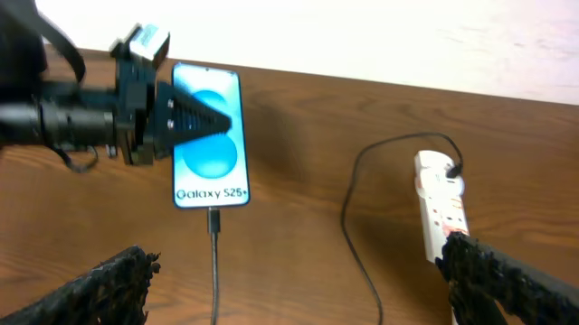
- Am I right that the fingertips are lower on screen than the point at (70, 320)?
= no
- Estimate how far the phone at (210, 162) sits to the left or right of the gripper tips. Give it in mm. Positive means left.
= 78
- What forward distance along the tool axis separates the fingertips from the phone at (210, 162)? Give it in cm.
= 19.6
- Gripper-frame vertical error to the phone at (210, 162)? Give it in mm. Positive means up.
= -53
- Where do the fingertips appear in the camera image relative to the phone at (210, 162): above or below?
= below
